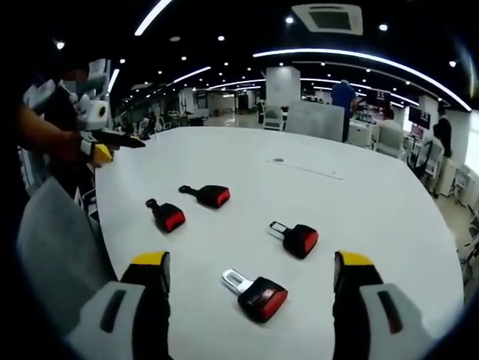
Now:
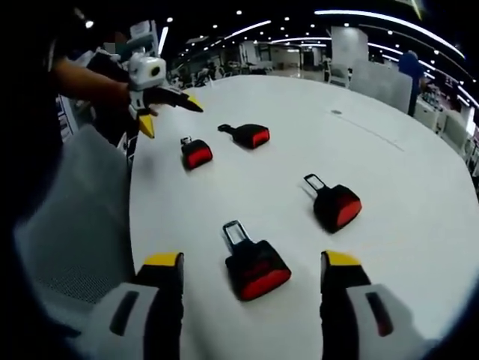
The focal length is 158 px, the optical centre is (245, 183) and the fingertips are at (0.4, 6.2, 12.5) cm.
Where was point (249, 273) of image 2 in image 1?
[259, 301]
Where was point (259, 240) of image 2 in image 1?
[255, 278]
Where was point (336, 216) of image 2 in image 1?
[303, 247]
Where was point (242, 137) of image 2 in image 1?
[205, 198]
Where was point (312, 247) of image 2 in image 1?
[292, 273]
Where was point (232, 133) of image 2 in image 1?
[195, 195]
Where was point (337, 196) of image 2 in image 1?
[299, 232]
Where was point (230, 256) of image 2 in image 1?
[240, 295]
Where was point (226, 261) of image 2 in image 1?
[238, 300]
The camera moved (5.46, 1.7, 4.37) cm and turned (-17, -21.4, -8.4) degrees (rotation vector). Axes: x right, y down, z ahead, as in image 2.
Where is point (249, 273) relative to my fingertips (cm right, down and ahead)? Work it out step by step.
In image 1: (259, 301)
Lens distortion: large, but it has little effect on this depth
Corrected for the turn = (259, 301) rotated by (17, 21.4, 8.4) degrees = (302, 251)
Parallax in x = 302 - 249 = 53 px
Pixels from centre = 302 - 245 = 57 px
Depth = (focal length · move right - pixels from centre · move ahead) / parallax = (158 · 5.46 - 57 · 4.37) / 53 = (862.68 - 249.09) / 53 = 613.59 / 53 = 11.6 cm
Right of the camera ≈ 0.3 cm
Down from the camera ≈ 7.5 cm
Offset = (right, down, depth) - fingertips = (0.3, 7.5, 11.6) - (0.4, 6.2, 12.5) = (-0.1, 1.3, -0.9) cm
Between the fingers? maybe
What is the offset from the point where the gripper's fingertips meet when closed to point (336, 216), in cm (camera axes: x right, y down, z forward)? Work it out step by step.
In image 1: (303, 247)
Lens distortion: too large to triangulate
Depth by eye ≈ 14.3 cm
Right of the camera ≈ 9.6 cm
Down from the camera ≈ 3.4 cm
Offset = (right, down, depth) - fingertips = (9.6, 3.4, 14.3) - (0.4, 6.2, 12.5) = (9.2, -2.8, 1.8) cm
Between the fingers? no
